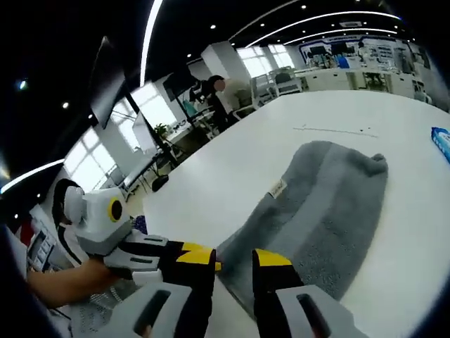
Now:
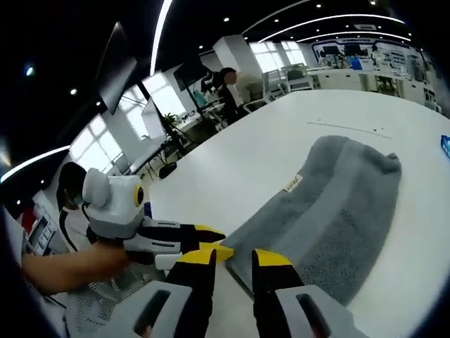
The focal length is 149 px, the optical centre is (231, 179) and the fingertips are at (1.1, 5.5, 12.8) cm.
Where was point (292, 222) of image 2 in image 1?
[275, 232]
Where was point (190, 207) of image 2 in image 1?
[183, 218]
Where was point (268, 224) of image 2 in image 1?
[253, 234]
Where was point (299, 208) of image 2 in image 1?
[282, 218]
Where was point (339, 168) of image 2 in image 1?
[322, 176]
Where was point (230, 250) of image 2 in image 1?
[218, 263]
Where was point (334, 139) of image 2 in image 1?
[318, 144]
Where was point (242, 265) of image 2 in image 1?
[233, 277]
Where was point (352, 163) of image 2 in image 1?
[336, 168]
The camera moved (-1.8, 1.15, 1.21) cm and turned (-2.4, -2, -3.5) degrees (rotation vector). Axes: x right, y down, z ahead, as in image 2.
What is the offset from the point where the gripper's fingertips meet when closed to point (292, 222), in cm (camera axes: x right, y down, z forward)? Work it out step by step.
Same point in image 1: (275, 232)
Lens distortion: too large to triangulate
Estimated depth ≈ 19.1 cm
Right of the camera ≈ 8.6 cm
Down from the camera ≈ 6.0 cm
Offset = (right, down, depth) - fingertips = (8.6, 6.0, 19.1) - (1.1, 5.5, 12.8) = (7.5, 0.5, 6.3) cm
Would closing now pinch that exact spot? no
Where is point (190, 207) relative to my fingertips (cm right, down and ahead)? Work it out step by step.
Same point in image 1: (183, 218)
Lens distortion: small
With the camera's turn undone = (183, 218) rotated by (2.4, 2, 3.5) degrees = (187, 208)
Disparity in x = 187 - 190 = -3 px, too small to triangulate
Estimated depth ≈ 34.6 cm
Right of the camera ≈ -9.9 cm
Down from the camera ≈ 6.7 cm
Offset = (right, down, depth) - fingertips = (-9.9, 6.7, 34.6) - (1.1, 5.5, 12.8) = (-11.0, 1.2, 21.8) cm
Would closing now pinch that exact spot? no
